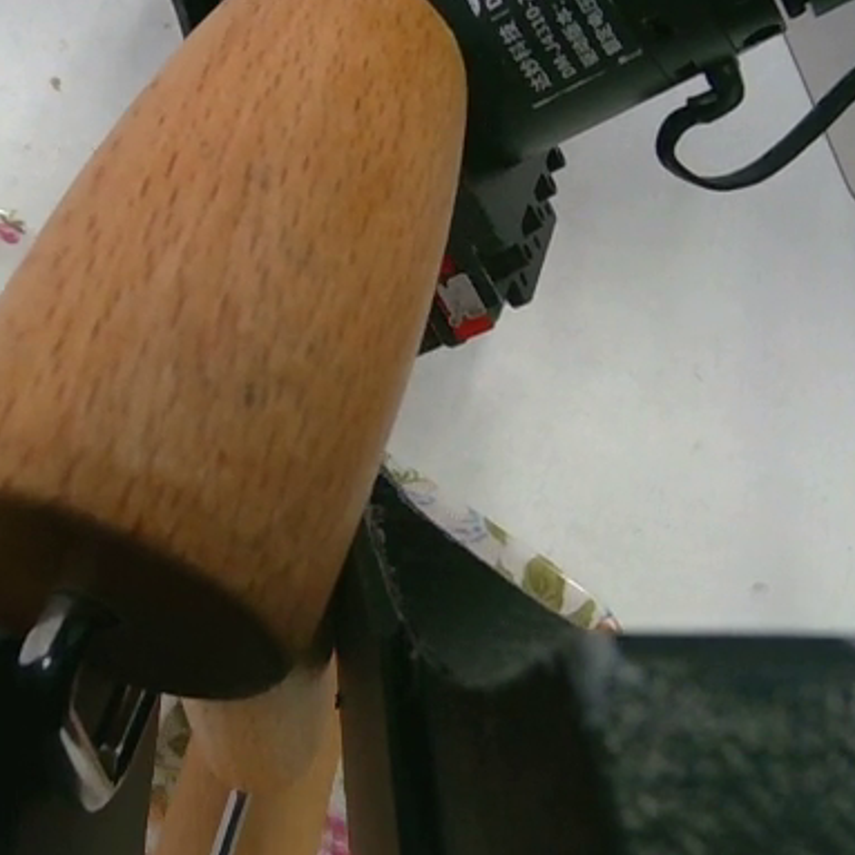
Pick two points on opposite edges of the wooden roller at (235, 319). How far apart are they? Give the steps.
Real span ≈ 3.3 cm
Edge pixels: (28, 257), (406, 371)
Span in pixels = √((406 - 28)² + (371 - 257)²) = 395 px
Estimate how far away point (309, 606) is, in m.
0.073
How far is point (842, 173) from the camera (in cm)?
34.0
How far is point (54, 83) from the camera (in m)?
0.292
